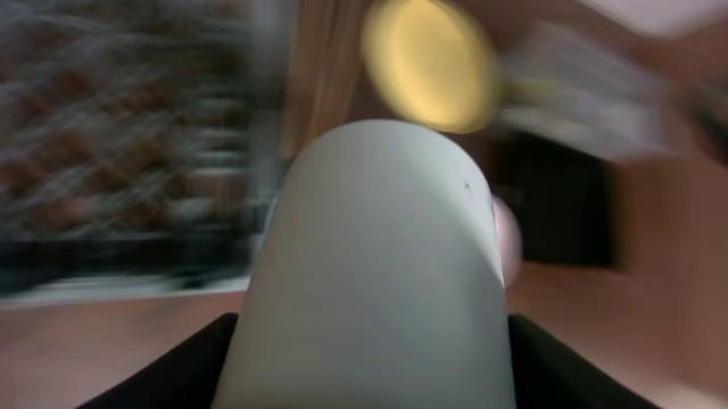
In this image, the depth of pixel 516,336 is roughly 83 millimetres.
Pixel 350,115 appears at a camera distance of 427 millimetres.
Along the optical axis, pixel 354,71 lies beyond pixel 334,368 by 373 millimetres.
